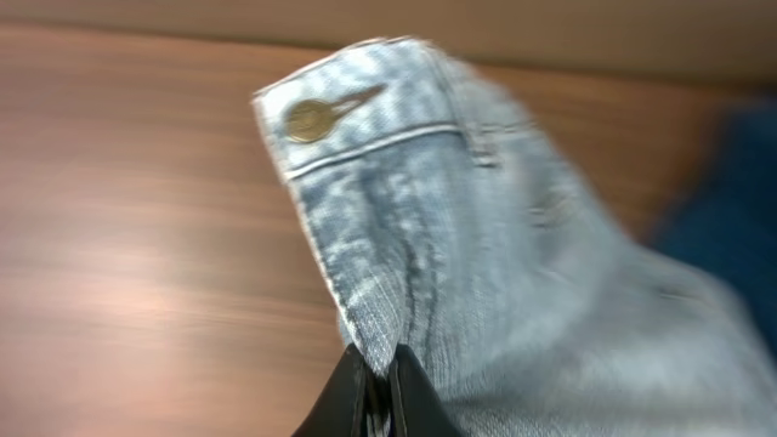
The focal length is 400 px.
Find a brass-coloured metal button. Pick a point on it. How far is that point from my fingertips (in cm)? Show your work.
Where the fingertips would meet: at (384, 361), depth ≈ 9.5 cm
Brass-coloured metal button: at (311, 117), depth ≈ 33.9 cm
Forward = object depth - fingertip depth = 33.9 - 9.5 = 24.4 cm
Right of the fingertips ≈ -6.3 cm
Down from the fingertips ≈ -12.1 cm
Straight-line distance = sqrt(forward^2 + right^2 + down^2) = sqrt(24.4^2 + (-6.3)^2 + (-12.1)^2) = 28.0 cm
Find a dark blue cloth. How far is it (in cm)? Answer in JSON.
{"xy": [719, 232], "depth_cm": 30.5}
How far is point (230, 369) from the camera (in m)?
0.286
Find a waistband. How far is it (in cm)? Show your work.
Position in the image: (425, 95)
Edges: (257, 116), (506, 96)
Size in pixels = sqrt((506 - 257)^2 + (116 - 96)^2) = 250 px
Physical size ≈ 22.0 cm
Depth = focal length * physical size / size in pixels = 400 * 22.0 / 250 = 35.2 cm
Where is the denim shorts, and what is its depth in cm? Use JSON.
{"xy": [578, 339], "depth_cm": 28.4}
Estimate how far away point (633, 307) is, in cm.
29.2
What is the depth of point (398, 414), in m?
0.062
